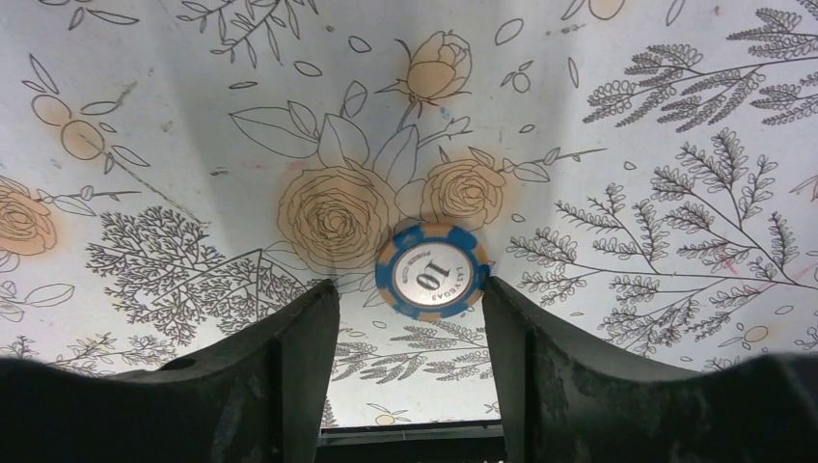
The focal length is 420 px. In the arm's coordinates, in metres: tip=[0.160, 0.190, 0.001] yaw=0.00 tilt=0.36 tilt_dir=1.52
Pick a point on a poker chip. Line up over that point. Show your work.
Poker chip: at (433, 260)
Going straight down, the gripper lands at: (410, 287)
Error right in the picture ≈ 0.008 m
Error up in the picture ≈ 0.012 m
Picture right, in the arm's axes = (cos(yaw), sin(yaw)) = (cos(0.00), sin(0.00)) = (1.000, 0.000)
Picture up, in the arm's axes = (-sin(yaw), cos(yaw)) = (0.000, 1.000)
Move = error right * picture right + error up * picture up = 0.008 * (1.000, 0.000) + 0.012 * (0.000, 1.000) = (0.008, 0.012) m
Target = tip + move = (0.160, 0.190) + (0.008, 0.012) = (0.168, 0.202) m
Distance to move = sqrt(0.008^2 + 0.012^2) = 0.014 m
Lined up already (within 0.02 m)? 0.014 < 0.02, so yes
